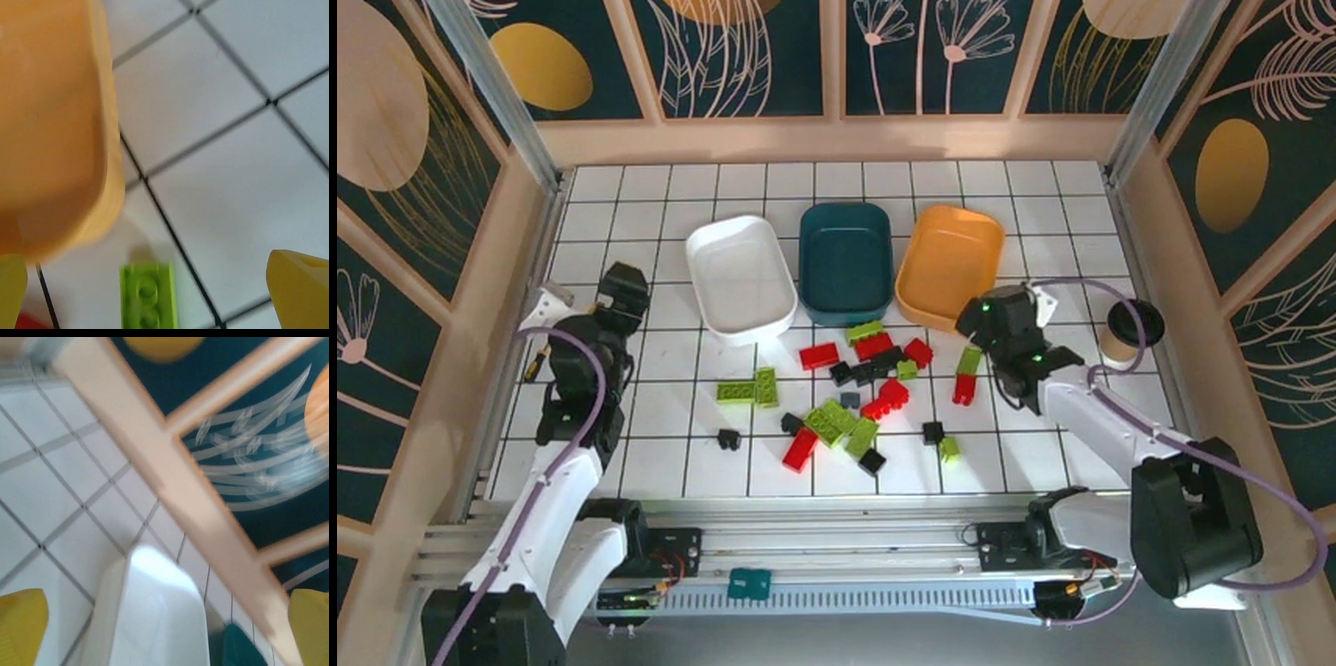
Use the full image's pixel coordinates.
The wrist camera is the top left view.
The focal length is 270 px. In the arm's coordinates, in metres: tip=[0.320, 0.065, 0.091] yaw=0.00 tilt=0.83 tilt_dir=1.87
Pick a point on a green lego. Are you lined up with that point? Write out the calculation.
Green lego: at (146, 294)
Spot straight below the gripper: (185, 262)
Offset right in the image ≈ -0.021 m
Offset up in the image ≈ -0.018 m
Image right, in the arm's axes = (cos(yaw), sin(yaw)) = (cos(0.00), sin(0.00)) = (1.000, 0.000)
Image up, in the arm's axes = (-sin(yaw), cos(yaw)) = (0.000, 1.000)
Move = offset right × image right + offset up × image up = -0.021 × (1.000, 0.000) + (-0.018) × (0.000, 1.000) = (-0.021, -0.018) m
New position = tip + move = (0.320, 0.065) + (-0.021, -0.018) = (0.299, 0.047) m
Distance to move = √((-0.021)² + (-0.018)²) = 0.028 m
Lined up (within 0.02 m)? 0.028 ≥ 0.02, so no
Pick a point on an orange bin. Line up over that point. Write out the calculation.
Orange bin: at (16, 123)
Spot straight below the gripper: (185, 262)
Offset right in the image ≈ -0.138 m
Offset up in the image ≈ 0.115 m
Image right, in the arm's axes = (cos(yaw), sin(yaw)) = (cos(0.00), sin(0.00)) = (1.000, 0.000)
Image up, in the arm's axes = (-sin(yaw), cos(yaw)) = (0.000, 1.000)
Move = offset right × image right + offset up × image up = -0.138 × (1.000, 0.000) + 0.115 × (0.000, 1.000) = (-0.138, 0.115) m
New position = tip + move = (0.320, 0.065) + (-0.138, 0.115) = (0.182, 0.180) m
Distance to move = √((-0.138)² + 0.115²) = 0.180 m
Lined up before moving (within 0.02 m)? 0.180 ≥ 0.02, so no
